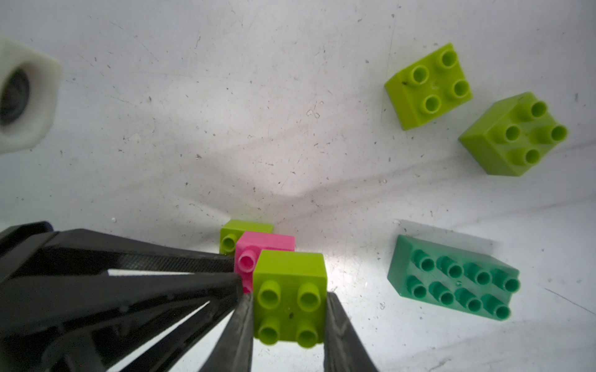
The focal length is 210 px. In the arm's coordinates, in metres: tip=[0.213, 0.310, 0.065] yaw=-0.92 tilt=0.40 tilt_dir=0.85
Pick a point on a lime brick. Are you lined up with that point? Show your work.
Lime brick: pixel (290, 290)
Spot straight below the gripper: (292, 304)
Gap right in the image ~ -0.001 m
Gap up in the image ~ 0.011 m
Image right, in the arm's axes = (cos(yaw), sin(yaw)) = (cos(-0.92), sin(-0.92)) = (0.606, -0.796)
Image up, in the arm's axes = (-sin(yaw), cos(yaw)) = (0.796, 0.606)
Move = gap right * image right + gap up * image up = -0.001 * (0.606, -0.796) + 0.011 * (0.796, 0.606) = (0.008, 0.007) m
Goal = tip + move = (0.213, 0.310) + (0.008, 0.007) = (0.221, 0.317) m
Length of the move = sqrt(0.008**2 + 0.007**2) = 0.011 m
Lined up (within 0.02 m)? 0.011 < 0.02, so yes
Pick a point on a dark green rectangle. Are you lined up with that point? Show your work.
Dark green rectangle: pixel (452, 276)
Spot straight below the gripper: (292, 304)
Gap right in the image ~ 0.089 m
Gap up in the image ~ 0.001 m
Image right, in the arm's axes = (cos(yaw), sin(yaw)) = (cos(-0.92), sin(-0.92)) = (0.606, -0.796)
Image up, in the arm's axes = (-sin(yaw), cos(yaw)) = (0.796, 0.606)
Move = gap right * image right + gap up * image up = 0.089 * (0.606, -0.796) + 0.001 * (0.796, 0.606) = (0.055, -0.070) m
Goal = tip + move = (0.213, 0.310) + (0.055, -0.070) = (0.268, 0.240) m
Length of the move = sqrt(0.055**2 + (-0.070)**2) = 0.089 m
Lined up (within 0.02 m)? 0.089 >= 0.02, so no
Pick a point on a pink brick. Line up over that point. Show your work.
Pink brick: pixel (264, 245)
Spot straight below the gripper: (292, 304)
Gap right in the image ~ -0.017 m
Gap up in the image ~ 0.019 m
Image right, in the arm's axes = (cos(yaw), sin(yaw)) = (cos(-0.92), sin(-0.92)) = (0.606, -0.796)
Image up, in the arm's axes = (-sin(yaw), cos(yaw)) = (0.796, 0.606)
Move = gap right * image right + gap up * image up = -0.017 * (0.606, -0.796) + 0.019 * (0.796, 0.606) = (0.005, 0.025) m
Goal = tip + move = (0.213, 0.310) + (0.005, 0.025) = (0.218, 0.335) m
Length of the move = sqrt(0.005**2 + 0.025**2) = 0.025 m
Lined up already (within 0.02 m)? 0.025 >= 0.02, so no
